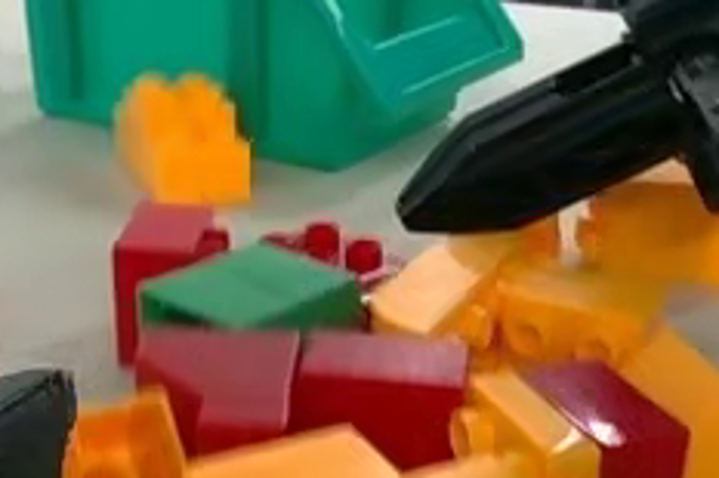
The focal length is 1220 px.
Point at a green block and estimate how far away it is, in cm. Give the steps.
Location: (257, 285)
Endpoints: (143, 286), (356, 286)
Size in the image = 356 - 143 = 213 px
Physical size ~ 4.8 cm
Distance from the camera = focal length * physical size / size in the image = 1220 * 4.8 / 213 = 27.5 cm
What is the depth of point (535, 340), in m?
0.272
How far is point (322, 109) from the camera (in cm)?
45.6
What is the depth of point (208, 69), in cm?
47.1
